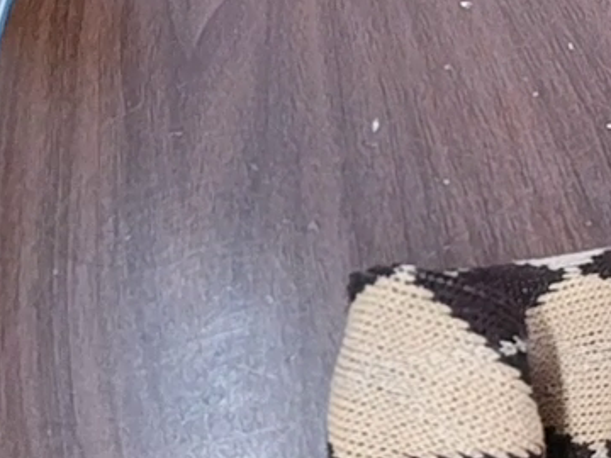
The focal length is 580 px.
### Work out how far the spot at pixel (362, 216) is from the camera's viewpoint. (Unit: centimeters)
13.3

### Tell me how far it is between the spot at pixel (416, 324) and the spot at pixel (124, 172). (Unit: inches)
4.1

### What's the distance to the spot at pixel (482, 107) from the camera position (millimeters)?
137

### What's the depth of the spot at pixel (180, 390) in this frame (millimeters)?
127

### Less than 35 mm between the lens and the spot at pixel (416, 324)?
No

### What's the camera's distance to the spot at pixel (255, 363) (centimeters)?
12.5

